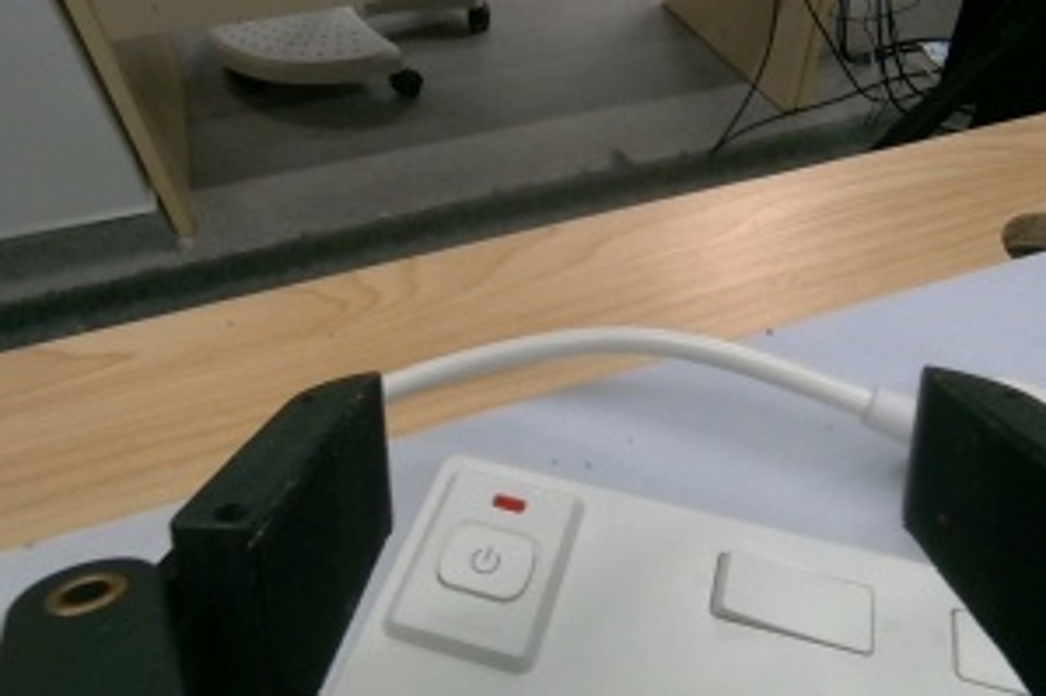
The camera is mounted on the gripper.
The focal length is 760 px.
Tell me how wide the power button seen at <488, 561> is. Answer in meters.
0.017 meters
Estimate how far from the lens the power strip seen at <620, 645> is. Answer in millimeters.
139 millimeters
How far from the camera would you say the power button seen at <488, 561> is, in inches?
5.8 inches
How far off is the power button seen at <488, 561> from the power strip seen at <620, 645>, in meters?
0.030 meters
